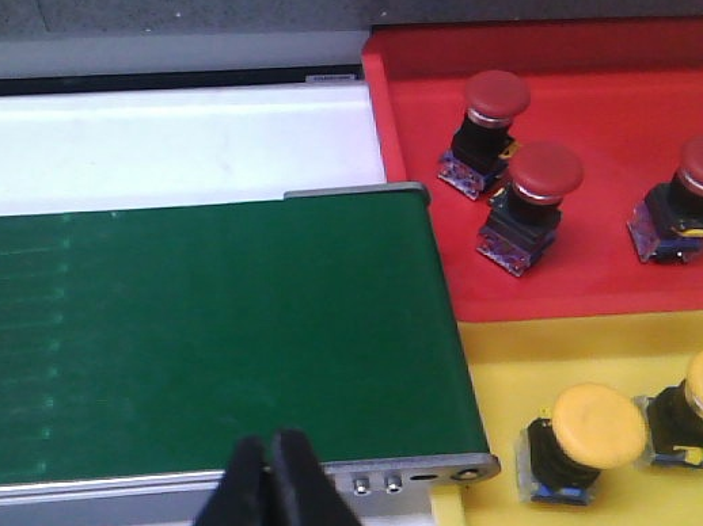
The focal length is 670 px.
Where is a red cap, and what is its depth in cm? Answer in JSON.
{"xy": [497, 95], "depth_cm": 38.8}
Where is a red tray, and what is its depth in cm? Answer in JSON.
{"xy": [615, 83], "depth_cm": 49.9}
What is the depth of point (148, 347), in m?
0.315
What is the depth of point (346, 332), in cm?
31.7
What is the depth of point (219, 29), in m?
0.460
